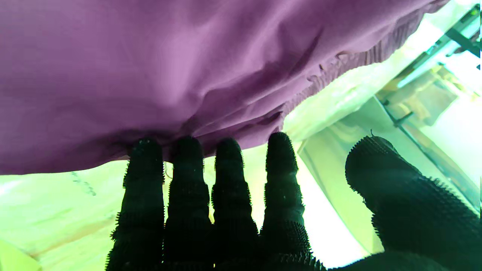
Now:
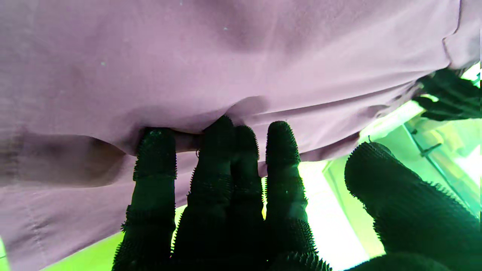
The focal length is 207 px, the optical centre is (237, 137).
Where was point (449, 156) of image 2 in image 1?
[416, 127]
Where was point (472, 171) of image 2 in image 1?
[438, 138]
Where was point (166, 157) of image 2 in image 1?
on the gripper
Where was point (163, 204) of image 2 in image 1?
on the gripper
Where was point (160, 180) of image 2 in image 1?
on the gripper
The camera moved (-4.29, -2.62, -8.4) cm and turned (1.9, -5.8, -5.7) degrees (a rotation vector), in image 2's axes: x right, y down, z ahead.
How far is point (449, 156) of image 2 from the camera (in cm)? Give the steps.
Same point in image 1: (416, 127)
Lens distortion: small
Without the rotation = (416, 127) rotated by (-1.9, 5.8, 5.7) degrees = (456, 154)
Parallax in x = 456 − 449 = 7 px, too small to triangulate
Estimated depth ≈ 136.3 cm
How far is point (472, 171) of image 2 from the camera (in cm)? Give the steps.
Same point in image 1: (438, 138)
Lens distortion: too large to triangulate
Estimated depth ≈ 134.5 cm
